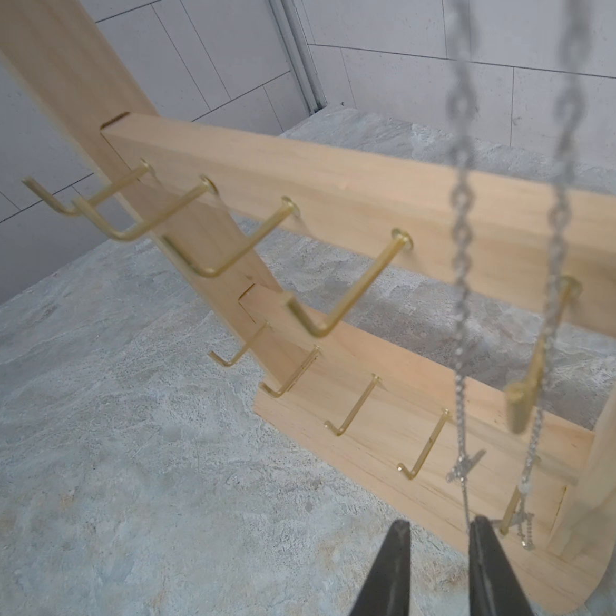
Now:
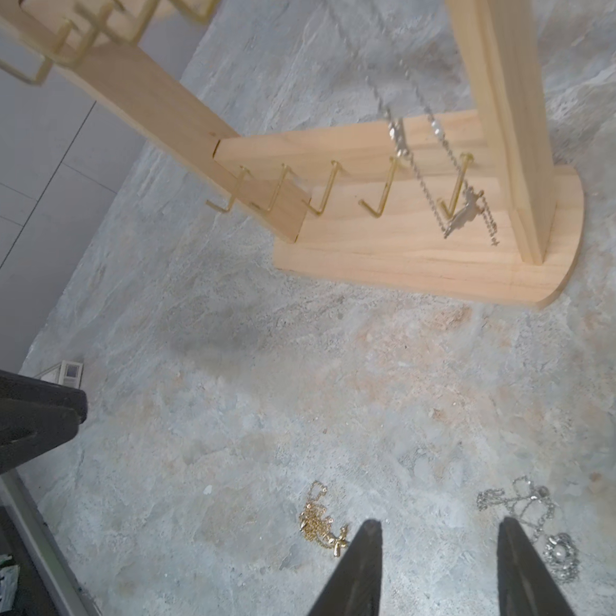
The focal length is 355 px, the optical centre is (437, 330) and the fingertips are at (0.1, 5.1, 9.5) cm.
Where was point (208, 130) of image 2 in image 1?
[246, 273]
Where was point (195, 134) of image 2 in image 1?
[232, 272]
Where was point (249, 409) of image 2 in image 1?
[141, 592]
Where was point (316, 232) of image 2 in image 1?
[314, 390]
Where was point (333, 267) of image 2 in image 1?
[320, 442]
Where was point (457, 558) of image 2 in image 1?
out of view
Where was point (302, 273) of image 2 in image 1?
[281, 429]
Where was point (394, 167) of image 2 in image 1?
[444, 417]
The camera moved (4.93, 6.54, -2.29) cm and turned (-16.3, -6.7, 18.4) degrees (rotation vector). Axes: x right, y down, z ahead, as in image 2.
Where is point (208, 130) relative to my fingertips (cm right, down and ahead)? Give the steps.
Match in image 1: (246, 273)
Lens distortion: small, but non-square pixels can throw off triangulation
Depth by eye ≈ 23.2 cm
Right of the camera ≈ -15.0 cm
Down from the camera ≈ -12.2 cm
Offset = (right, down, depth) - fingertips = (-15.0, -12.2, 23.2) - (0.1, 5.1, 9.5) = (-15.1, -17.3, 13.7) cm
Is that point where the fingertips would close? no
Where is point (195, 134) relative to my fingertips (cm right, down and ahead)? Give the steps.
Match in image 1: (232, 272)
Lens distortion: small, but non-square pixels can throw off triangulation
Depth by eye ≈ 22.6 cm
Right of the camera ≈ -15.4 cm
Down from the camera ≈ -11.7 cm
Offset = (right, down, depth) - fingertips = (-15.4, -11.7, 22.6) - (0.1, 5.1, 9.5) = (-15.5, -16.8, 13.1) cm
Is that point where the fingertips would close? no
